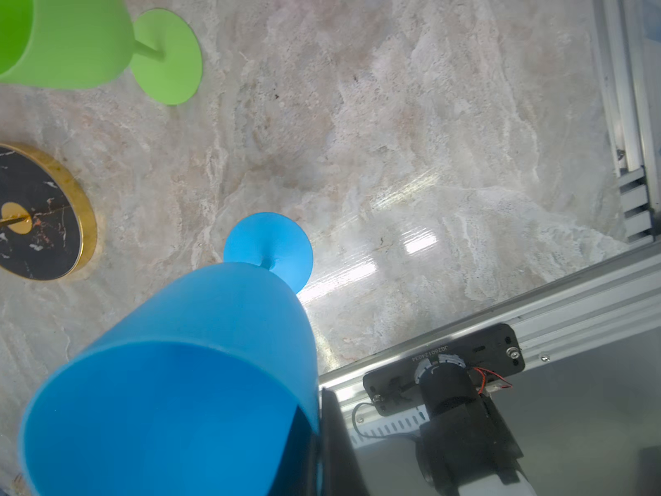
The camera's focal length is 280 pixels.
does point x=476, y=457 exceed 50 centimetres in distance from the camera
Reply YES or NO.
NO.
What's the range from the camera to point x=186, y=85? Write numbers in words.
Twenty-seven centimetres.
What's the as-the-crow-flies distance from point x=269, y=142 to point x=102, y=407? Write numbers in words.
Twenty-five centimetres.
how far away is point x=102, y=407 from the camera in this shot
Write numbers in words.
Ten centimetres.
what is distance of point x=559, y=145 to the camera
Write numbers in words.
Twenty-nine centimetres.
